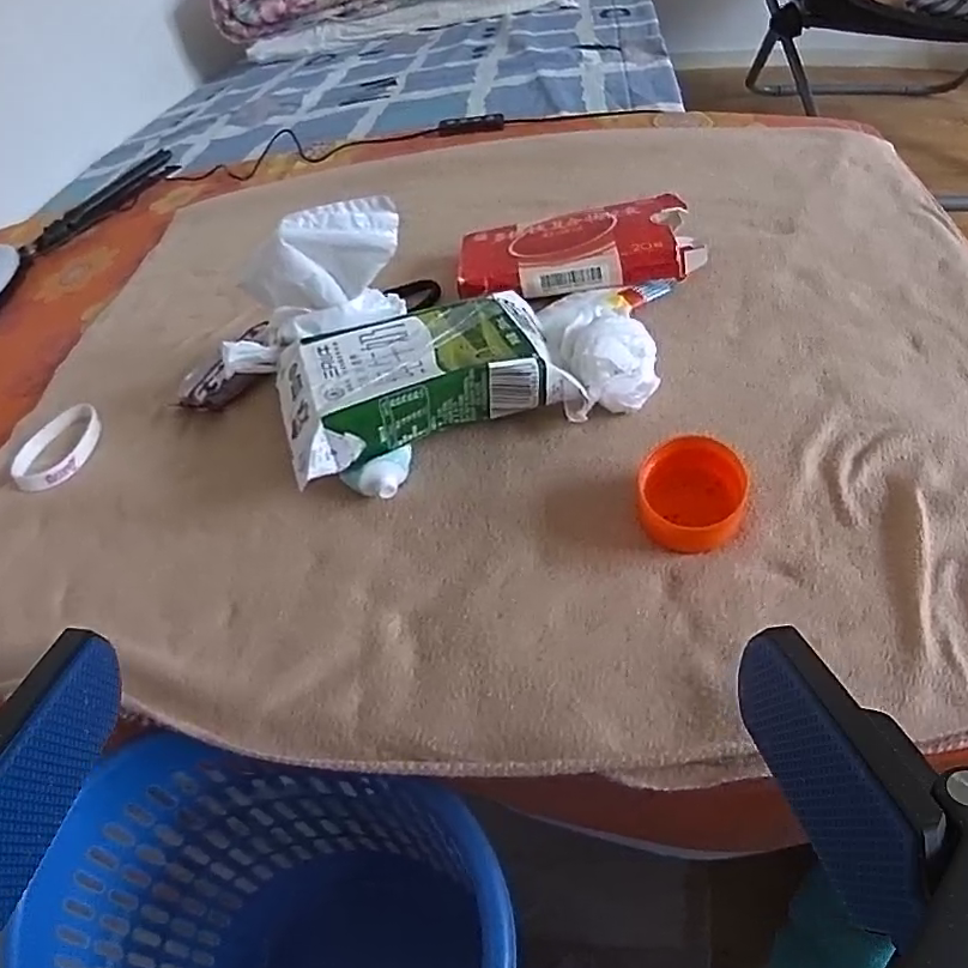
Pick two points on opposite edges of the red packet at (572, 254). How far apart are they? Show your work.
True size ~ 14.3 cm
Edge pixels: (456, 277), (686, 233)
Size in pixels = sqrt((686 - 456)**2 + (277 - 233)**2) = 234 px
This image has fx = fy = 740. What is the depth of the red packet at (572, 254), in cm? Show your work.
Depth = focal length * true size / size in pixels = 740 * 14.3 / 234 = 45.2 cm
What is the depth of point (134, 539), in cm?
36.4
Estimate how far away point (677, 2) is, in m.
1.609
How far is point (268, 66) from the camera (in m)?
1.412
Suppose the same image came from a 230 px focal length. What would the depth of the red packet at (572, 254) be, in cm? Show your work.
Depth = focal length * true size / size in pixels = 230 * 14.3 / 234 = 14.1 cm
